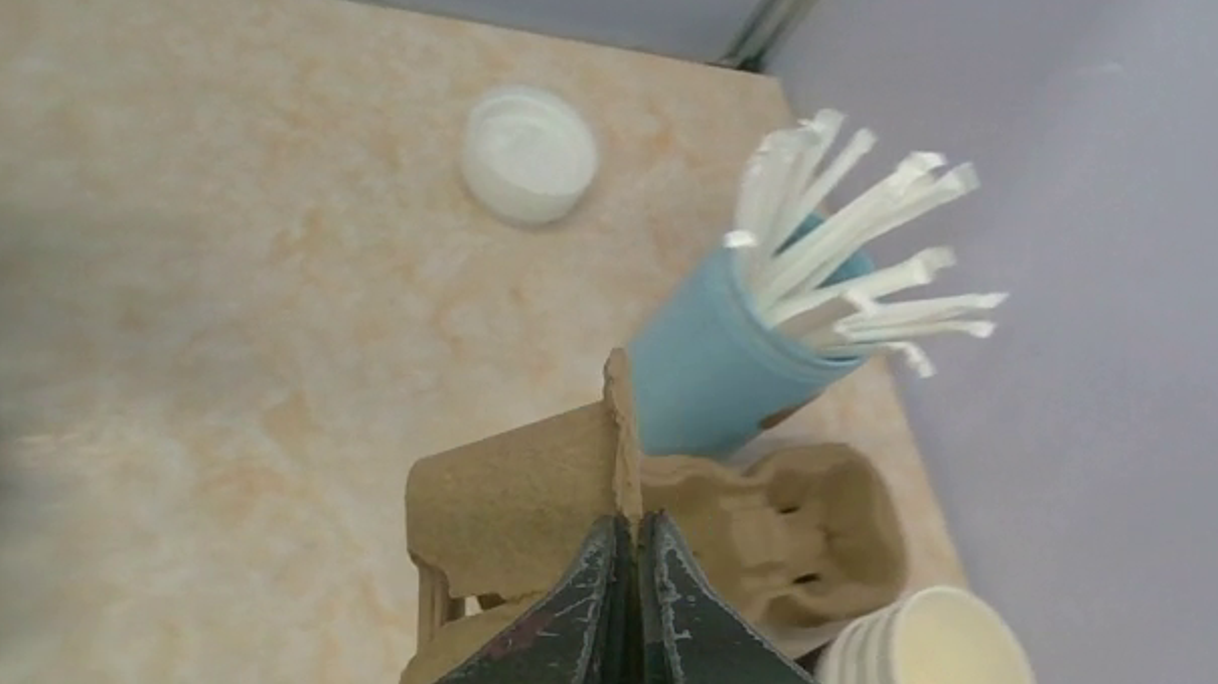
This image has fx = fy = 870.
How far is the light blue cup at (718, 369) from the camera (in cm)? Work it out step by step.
Actual span ≈ 9.6 cm
Endpoints: (657, 313), (775, 423)
Span in pixels = sqrt((775 - 657)^2 + (423 - 313)^2) = 161 px
Depth = focal length * actual span / span in pixels = 870 * 9.6 / 161 = 51.9 cm
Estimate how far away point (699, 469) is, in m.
0.498
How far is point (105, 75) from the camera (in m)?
0.508
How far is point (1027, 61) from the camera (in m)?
0.606
